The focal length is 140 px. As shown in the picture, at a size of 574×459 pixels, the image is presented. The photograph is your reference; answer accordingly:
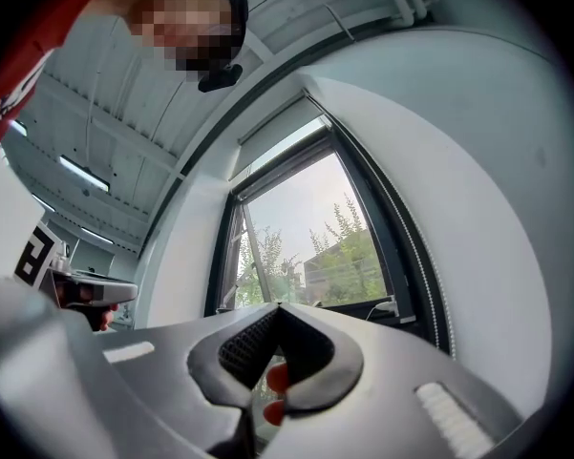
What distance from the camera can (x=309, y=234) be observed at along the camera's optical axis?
73.8 centimetres

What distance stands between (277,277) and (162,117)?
2.09 metres

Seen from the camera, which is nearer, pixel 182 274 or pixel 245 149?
pixel 182 274

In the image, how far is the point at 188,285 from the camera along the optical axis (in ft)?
1.66

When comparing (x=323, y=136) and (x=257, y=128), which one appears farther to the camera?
(x=257, y=128)

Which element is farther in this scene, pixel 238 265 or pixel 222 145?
pixel 222 145

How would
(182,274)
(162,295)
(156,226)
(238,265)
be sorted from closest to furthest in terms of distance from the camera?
(162,295), (182,274), (238,265), (156,226)

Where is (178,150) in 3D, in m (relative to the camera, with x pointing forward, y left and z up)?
(1.472, 1.408, 1.054)

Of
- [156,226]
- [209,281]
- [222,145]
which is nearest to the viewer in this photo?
[209,281]

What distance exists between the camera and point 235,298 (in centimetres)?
67.7

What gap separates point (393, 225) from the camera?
0.29m

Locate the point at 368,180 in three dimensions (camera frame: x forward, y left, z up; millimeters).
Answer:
(386, -238, 142)

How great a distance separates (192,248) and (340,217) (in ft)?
2.31

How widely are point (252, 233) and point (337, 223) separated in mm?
525

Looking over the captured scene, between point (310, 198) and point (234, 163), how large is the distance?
734mm

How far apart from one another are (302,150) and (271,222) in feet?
1.45

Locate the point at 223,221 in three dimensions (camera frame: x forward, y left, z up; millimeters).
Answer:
(785, 361, 45)

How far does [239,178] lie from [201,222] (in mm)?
451

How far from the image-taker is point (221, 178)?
88.9cm

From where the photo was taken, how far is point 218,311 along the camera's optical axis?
527 millimetres

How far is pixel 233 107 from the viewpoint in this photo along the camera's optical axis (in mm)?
1108

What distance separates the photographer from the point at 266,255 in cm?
85.9

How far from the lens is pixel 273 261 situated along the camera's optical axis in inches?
32.63
